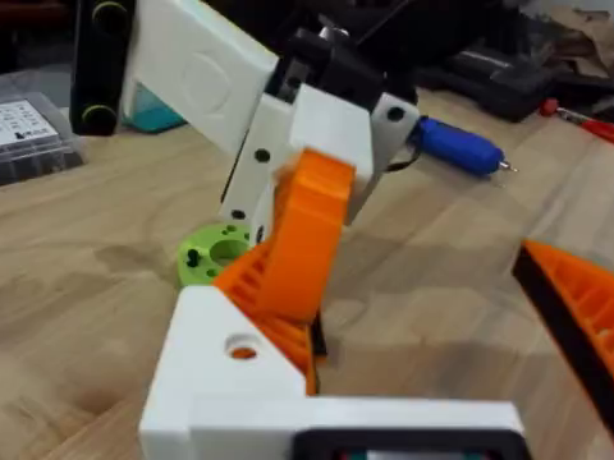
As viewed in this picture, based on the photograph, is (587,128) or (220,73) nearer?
(220,73)

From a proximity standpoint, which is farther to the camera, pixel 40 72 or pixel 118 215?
pixel 40 72

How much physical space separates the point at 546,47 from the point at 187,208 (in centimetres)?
126.8

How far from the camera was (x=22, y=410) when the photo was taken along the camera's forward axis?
28.4 centimetres

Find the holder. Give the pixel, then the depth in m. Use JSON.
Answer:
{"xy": [202, 243], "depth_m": 0.402}

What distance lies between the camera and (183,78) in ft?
0.81

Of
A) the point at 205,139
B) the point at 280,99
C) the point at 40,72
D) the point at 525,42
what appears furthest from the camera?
the point at 40,72

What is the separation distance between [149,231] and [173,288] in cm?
7.9

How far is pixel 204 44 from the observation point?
0.761 ft

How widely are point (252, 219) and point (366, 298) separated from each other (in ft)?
0.61

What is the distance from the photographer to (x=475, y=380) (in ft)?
1.17

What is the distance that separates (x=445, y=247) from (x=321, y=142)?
0.35 metres

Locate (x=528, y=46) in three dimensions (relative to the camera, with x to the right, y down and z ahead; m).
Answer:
(0.636, -0.526, 1.347)

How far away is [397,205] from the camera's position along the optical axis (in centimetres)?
53.7

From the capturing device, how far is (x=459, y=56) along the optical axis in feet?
2.76

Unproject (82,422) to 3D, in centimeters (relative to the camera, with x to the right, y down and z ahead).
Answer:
(-13.8, 11.8, 28.4)

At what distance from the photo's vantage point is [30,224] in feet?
1.38

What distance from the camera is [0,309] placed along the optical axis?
1.116ft
